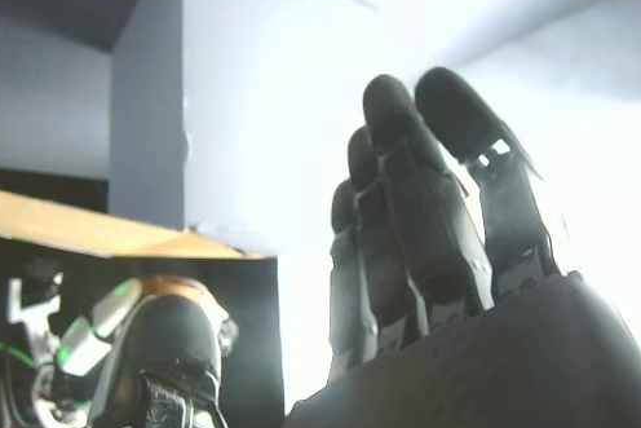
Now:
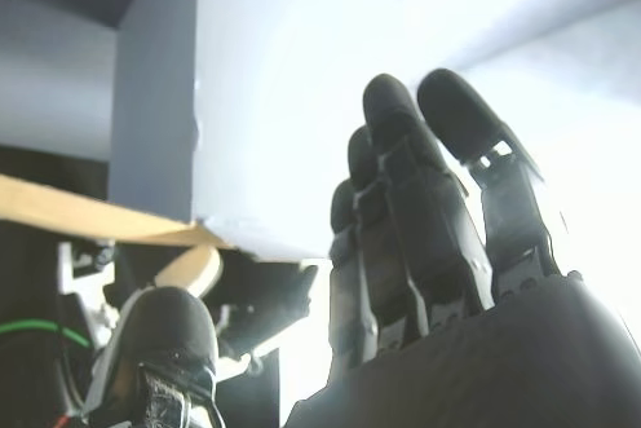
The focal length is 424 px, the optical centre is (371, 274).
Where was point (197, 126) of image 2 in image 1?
[187, 139]
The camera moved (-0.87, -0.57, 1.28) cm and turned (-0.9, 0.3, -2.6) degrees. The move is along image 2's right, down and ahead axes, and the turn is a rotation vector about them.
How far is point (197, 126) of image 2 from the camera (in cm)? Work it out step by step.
Same point in image 1: (187, 139)
Lens distortion: small
With the camera's turn undone = (187, 139) rotated by (0.9, -0.3, 2.6) degrees = (190, 123)
Parallax in x = 190 - 197 = -7 px, too small to triangulate
Depth by eye ≈ 19.9 cm
